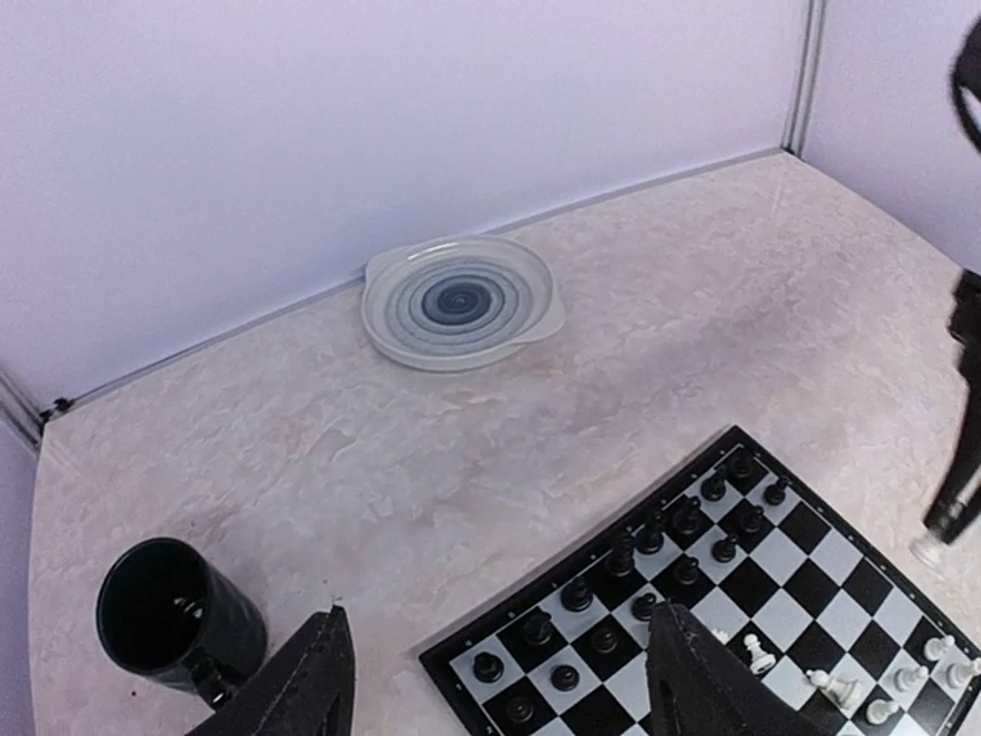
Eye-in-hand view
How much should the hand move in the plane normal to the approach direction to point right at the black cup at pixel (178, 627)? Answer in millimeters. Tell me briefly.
Move 218 mm left and 207 mm down.
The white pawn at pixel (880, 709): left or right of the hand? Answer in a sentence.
Relative to the end effector, the white pawn at pixel (880, 709) falls on the right.
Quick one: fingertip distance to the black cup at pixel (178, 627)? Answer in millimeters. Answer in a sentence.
The Euclidean distance from the gripper fingertips to the black cup at pixel (178, 627) is 328 mm.
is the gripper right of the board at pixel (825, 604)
No
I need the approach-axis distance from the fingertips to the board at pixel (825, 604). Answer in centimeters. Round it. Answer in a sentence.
Looking down the gripper's axis, the fingertips are behind the board at pixel (825, 604) by 12 cm.
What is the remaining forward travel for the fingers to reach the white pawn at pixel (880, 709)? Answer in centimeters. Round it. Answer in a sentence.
The remaining forward travel before the fingers are even with the white pawn at pixel (880, 709) is 4 cm.
